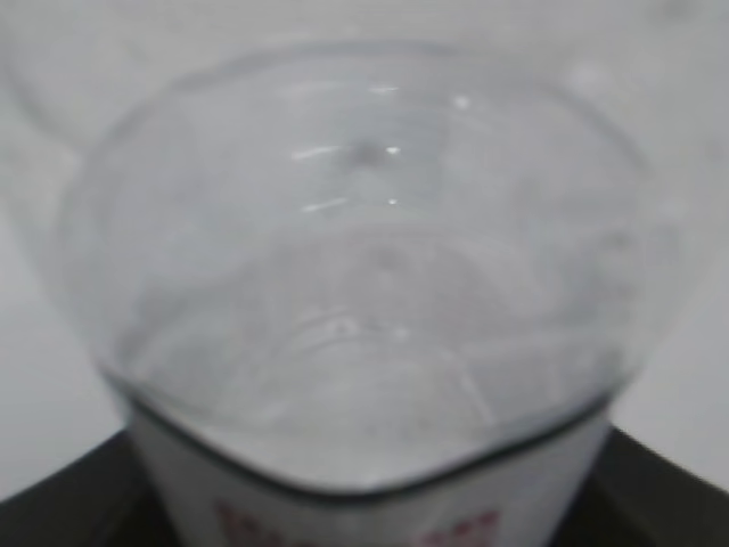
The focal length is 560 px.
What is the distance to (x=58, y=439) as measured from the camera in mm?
284

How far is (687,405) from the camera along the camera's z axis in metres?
0.307

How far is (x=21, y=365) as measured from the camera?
12.24 inches

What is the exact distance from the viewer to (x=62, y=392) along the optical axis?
30.4 cm

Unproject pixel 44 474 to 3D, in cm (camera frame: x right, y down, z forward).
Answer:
(-15.4, 10.6, 26.9)

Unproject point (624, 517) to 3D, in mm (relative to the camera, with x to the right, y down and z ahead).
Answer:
(29, 30, 63)

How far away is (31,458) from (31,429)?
0.017 meters

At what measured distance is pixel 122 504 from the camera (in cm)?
6.6

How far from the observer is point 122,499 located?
2.64 inches

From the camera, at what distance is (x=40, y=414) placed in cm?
29.2

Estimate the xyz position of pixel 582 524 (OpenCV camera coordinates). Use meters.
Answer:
(0.027, 0.034, 0.071)

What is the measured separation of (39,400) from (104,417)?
0.035m

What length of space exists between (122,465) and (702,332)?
29.0 centimetres

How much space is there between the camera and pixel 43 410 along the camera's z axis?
0.294 m

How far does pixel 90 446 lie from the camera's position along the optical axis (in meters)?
0.285

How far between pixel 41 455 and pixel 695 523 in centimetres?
29.8

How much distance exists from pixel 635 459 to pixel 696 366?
0.842ft
